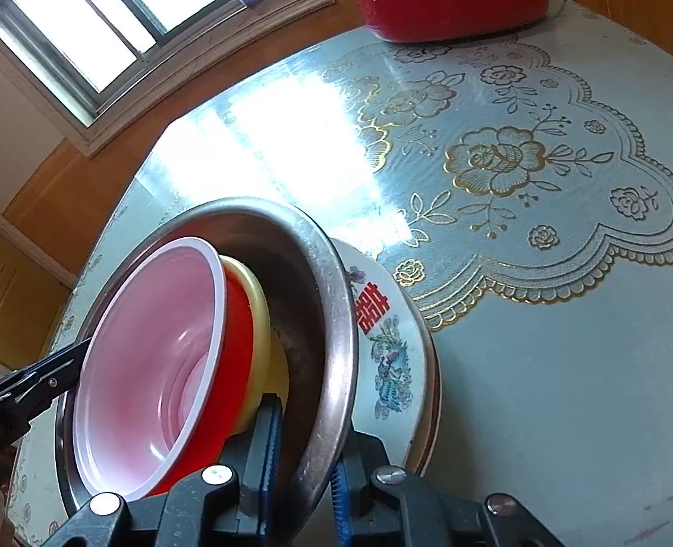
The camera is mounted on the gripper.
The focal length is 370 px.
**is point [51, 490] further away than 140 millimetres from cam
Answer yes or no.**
Yes

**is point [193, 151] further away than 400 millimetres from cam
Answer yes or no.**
Yes

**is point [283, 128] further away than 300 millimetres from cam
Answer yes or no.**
Yes

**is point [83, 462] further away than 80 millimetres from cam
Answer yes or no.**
Yes

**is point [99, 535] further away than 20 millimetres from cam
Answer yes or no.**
Yes

